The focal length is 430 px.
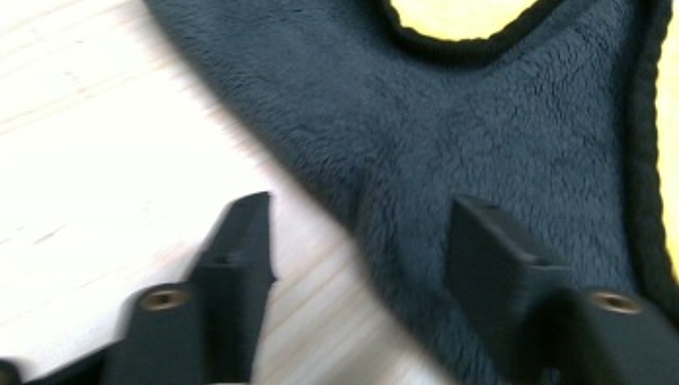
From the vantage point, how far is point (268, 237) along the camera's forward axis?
4.01 inches

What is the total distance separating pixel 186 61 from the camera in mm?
155

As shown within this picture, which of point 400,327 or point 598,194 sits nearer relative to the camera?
point 400,327

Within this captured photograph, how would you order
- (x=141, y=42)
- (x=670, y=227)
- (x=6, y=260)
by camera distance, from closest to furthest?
(x=6, y=260), (x=670, y=227), (x=141, y=42)

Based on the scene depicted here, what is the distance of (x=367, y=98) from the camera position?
0.148 meters

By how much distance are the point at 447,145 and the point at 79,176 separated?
0.118 metres

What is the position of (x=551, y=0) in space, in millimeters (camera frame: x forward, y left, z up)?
(174, -85, 77)

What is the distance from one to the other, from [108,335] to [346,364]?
0.063 metres

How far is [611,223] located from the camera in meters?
0.137

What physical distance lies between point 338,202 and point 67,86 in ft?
0.336

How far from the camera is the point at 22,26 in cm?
15.3

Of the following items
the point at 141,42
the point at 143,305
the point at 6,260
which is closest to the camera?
the point at 143,305

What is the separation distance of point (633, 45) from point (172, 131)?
0.583ft

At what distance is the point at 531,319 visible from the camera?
0.073 m

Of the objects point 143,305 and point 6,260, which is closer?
point 143,305

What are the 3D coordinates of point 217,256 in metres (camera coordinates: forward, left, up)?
(0.073, 0.021, -0.011)

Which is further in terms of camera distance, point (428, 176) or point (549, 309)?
point (428, 176)

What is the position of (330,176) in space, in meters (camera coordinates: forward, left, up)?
(0.132, 0.003, 0.005)

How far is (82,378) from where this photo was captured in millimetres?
60

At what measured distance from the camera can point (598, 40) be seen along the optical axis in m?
0.170

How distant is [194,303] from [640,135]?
0.157 meters

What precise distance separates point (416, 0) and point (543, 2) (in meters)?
0.051

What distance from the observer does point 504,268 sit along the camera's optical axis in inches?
3.04
